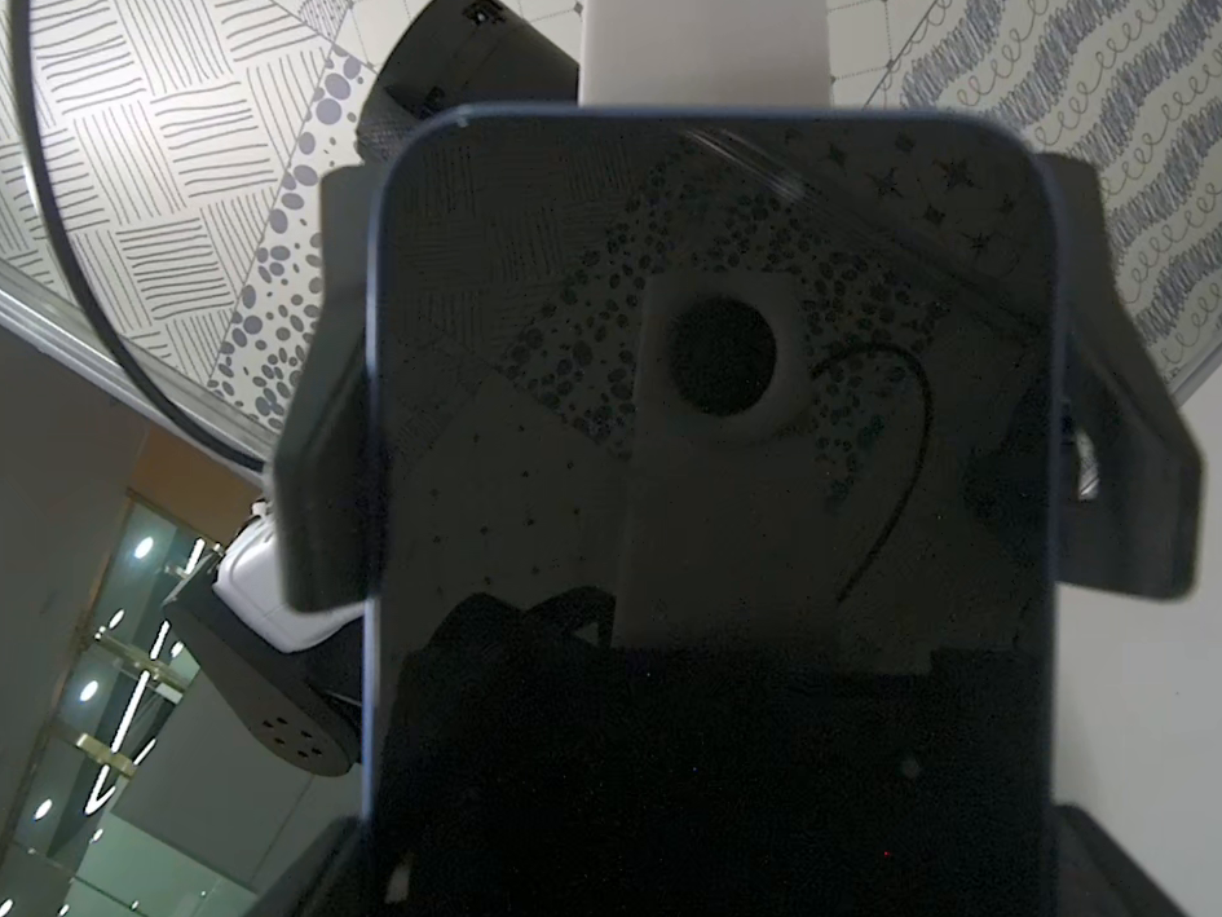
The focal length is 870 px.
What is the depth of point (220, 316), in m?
0.74
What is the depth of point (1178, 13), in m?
0.55
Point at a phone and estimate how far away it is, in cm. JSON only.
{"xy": [713, 338], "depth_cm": 9.1}
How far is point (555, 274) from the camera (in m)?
0.09
